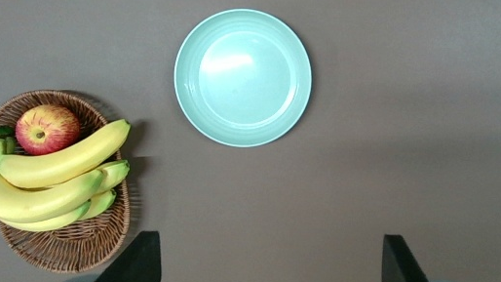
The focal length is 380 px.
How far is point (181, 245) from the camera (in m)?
0.599
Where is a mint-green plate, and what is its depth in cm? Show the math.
Position in the image: (242, 66)
Edges: (174, 78), (311, 78)
Size in the image = 311 - 174 = 137 px
True size ≈ 19.8 cm
Depth = focal length × true size / size in the image = 380 × 19.8 / 137 = 54.9 cm
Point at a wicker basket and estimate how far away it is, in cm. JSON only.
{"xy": [82, 245], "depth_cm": 58.6}
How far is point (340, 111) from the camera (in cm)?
57.5
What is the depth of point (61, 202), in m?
0.488
